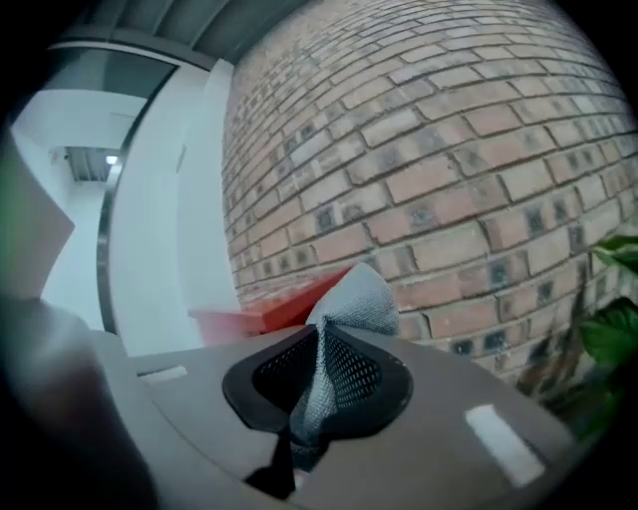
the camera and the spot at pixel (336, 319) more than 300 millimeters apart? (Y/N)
N
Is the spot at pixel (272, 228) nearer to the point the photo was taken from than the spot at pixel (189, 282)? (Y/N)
Y
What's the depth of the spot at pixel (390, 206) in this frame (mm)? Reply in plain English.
It's 235 millimeters away.
